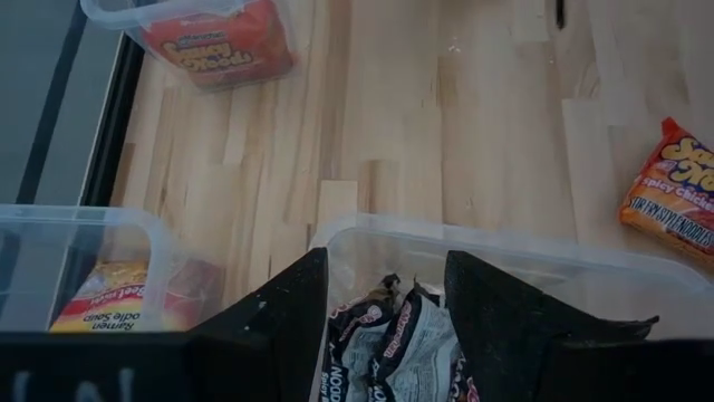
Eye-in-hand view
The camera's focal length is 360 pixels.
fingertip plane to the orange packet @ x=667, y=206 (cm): 22.4
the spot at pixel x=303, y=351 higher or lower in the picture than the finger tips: lower
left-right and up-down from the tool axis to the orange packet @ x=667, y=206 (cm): right: 28.3, then down: 6.2
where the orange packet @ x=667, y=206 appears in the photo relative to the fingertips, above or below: above
